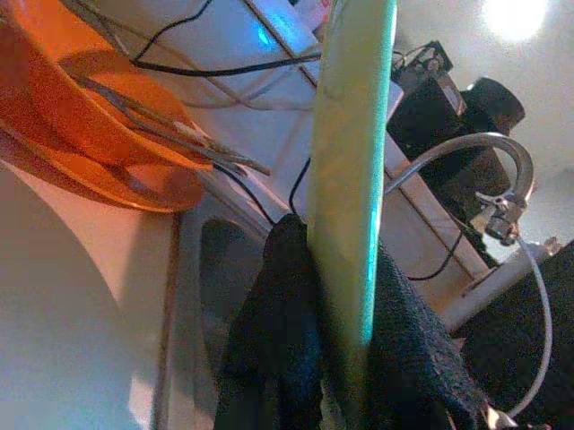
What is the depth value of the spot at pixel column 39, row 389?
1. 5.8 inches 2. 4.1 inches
1

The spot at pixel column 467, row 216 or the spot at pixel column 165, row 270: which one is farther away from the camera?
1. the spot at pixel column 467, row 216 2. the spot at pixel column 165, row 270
1

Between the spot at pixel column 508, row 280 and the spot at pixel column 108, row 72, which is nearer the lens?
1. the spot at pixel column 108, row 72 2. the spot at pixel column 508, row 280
1

